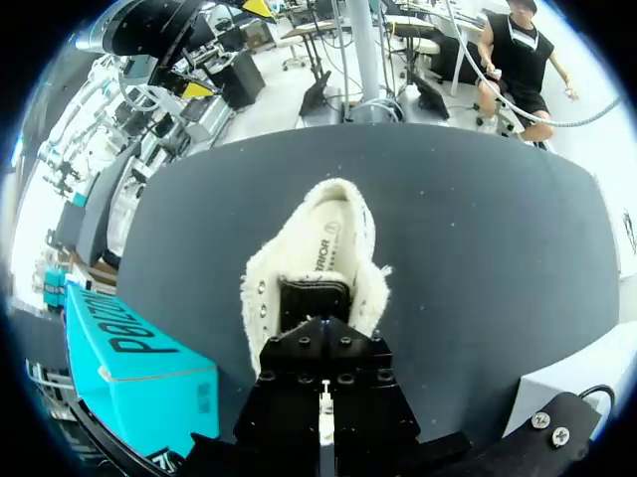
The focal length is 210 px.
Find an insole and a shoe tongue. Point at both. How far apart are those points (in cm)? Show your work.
Insole: pixel (321, 245), depth ~ 20.6 cm
Shoe tongue: pixel (317, 293), depth ~ 14.8 cm
Offset in the image plane ~ 3.4 cm
Depth offset = 20.6 - 14.8 = 5.8 cm
Straight-line distance = sqrt(offset in the image plane**2 + depth offset**2) = sqrt(3.4**2 + 5.8**2) = 6.7 cm
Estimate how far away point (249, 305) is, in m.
0.129
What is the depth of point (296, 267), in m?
0.178
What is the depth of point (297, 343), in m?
0.087
